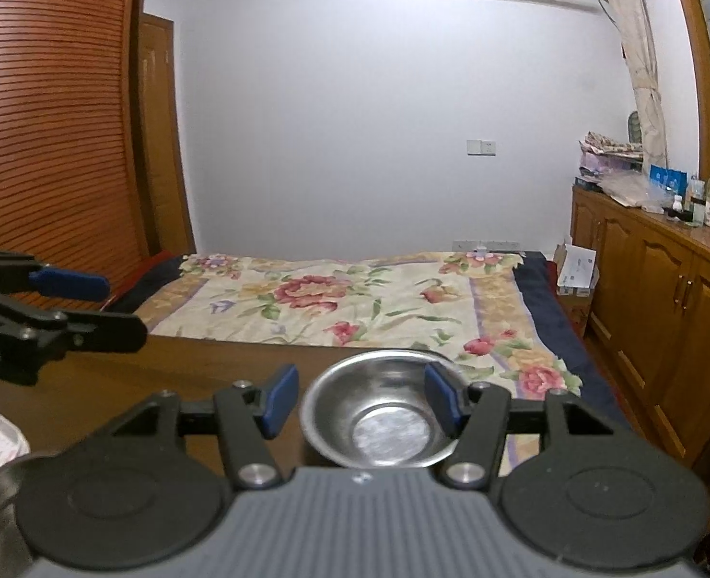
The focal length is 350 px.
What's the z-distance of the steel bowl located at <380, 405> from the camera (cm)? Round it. about 29 cm
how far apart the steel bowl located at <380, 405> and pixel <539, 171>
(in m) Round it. about 2.05 m
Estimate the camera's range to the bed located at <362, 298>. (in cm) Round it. about 114 cm
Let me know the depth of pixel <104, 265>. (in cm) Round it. about 109 cm
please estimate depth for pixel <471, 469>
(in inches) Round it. about 2 in
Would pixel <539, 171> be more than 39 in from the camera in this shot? yes
